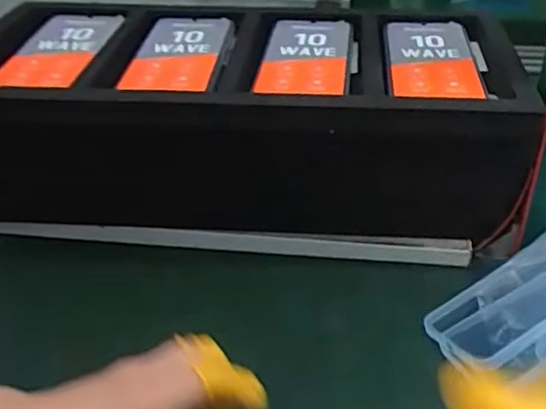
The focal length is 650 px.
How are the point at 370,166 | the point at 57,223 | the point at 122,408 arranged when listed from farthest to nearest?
the point at 57,223
the point at 370,166
the point at 122,408

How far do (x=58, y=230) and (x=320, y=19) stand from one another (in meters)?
0.325

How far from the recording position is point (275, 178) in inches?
21.74

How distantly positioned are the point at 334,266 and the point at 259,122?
0.568 feet

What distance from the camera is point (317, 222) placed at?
59.9 cm

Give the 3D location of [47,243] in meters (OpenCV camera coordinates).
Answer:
(-0.217, 0.037, 0.647)

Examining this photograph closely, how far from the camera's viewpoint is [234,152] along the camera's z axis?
1.739 feet

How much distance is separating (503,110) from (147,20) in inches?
13.86

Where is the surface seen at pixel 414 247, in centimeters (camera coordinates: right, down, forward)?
(13.0, 3.9, 59.5)

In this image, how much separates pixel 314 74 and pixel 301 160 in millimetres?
76

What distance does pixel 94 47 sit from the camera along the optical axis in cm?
60.4

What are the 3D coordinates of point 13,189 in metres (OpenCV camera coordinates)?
(-0.227, -0.013, 0.589)

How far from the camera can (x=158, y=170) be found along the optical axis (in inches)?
21.89

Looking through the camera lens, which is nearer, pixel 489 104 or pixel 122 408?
pixel 122 408

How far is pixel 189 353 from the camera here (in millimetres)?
392

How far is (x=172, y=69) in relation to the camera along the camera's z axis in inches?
22.09

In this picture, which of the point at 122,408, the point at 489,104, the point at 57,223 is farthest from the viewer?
the point at 57,223

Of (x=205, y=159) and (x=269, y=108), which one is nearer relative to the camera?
(x=269, y=108)

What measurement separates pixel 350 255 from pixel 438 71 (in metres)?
0.185

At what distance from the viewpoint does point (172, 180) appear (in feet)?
1.855

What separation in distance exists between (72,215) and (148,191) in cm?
8.8

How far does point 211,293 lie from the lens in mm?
587

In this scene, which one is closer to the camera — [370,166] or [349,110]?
[349,110]
